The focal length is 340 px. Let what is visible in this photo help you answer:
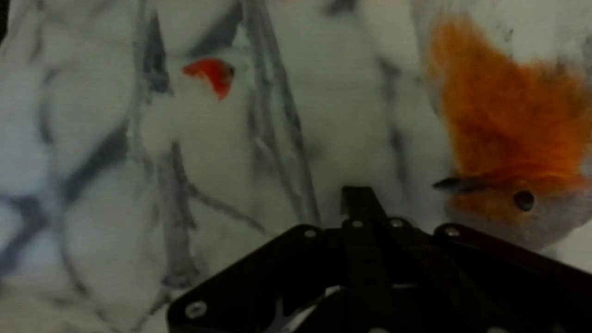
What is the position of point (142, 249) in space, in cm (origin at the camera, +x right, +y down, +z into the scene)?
(-8.4, 4.4, 18.3)

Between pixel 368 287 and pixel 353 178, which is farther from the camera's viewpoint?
pixel 353 178

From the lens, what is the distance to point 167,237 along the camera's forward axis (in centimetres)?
18.2

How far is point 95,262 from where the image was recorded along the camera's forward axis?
178 millimetres

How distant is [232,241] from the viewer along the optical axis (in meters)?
0.19

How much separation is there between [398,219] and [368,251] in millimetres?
33

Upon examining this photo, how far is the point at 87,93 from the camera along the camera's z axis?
171 mm

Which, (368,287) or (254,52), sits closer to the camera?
(368,287)

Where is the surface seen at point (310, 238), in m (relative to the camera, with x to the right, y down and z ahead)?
(0.004, 0.024, 0.117)

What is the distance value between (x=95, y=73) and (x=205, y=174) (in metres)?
0.07

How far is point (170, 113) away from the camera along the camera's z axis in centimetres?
18.1

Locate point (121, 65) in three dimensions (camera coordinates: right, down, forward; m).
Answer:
(-0.090, -0.053, 0.174)

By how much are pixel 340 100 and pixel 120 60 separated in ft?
0.38

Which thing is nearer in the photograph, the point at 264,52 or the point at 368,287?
the point at 368,287

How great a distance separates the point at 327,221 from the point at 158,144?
0.10m

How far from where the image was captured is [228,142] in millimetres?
186

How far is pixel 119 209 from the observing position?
0.18m

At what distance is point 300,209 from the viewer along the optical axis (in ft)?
0.62

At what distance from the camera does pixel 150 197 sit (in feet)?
0.60

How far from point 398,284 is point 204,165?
0.398 feet

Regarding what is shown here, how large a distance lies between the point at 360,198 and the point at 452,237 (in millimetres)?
44
